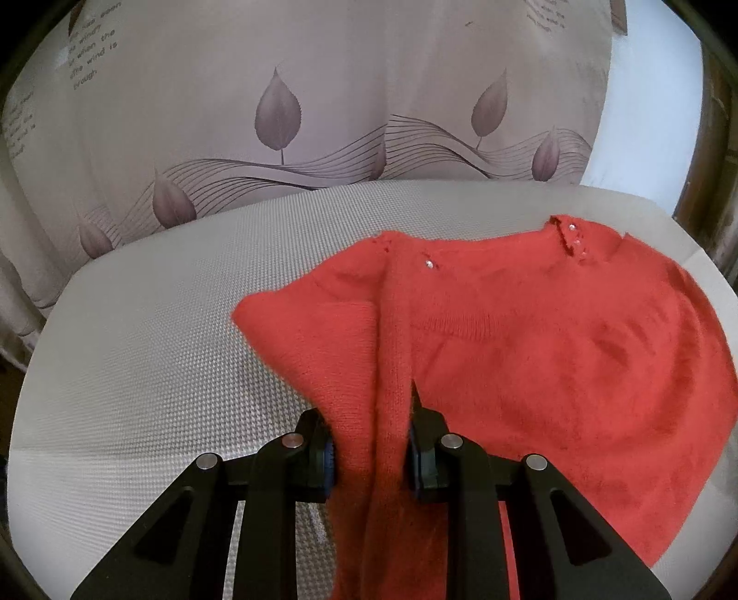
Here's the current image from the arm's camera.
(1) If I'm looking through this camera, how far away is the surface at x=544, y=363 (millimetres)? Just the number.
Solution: 130
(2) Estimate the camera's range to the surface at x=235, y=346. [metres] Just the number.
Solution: 0.168
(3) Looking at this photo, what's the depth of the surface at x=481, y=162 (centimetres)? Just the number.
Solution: 31.0
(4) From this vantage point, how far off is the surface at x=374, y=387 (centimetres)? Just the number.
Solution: 10.5
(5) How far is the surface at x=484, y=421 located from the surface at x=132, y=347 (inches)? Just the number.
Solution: 9.8
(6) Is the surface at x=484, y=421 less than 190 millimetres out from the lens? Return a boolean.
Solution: true
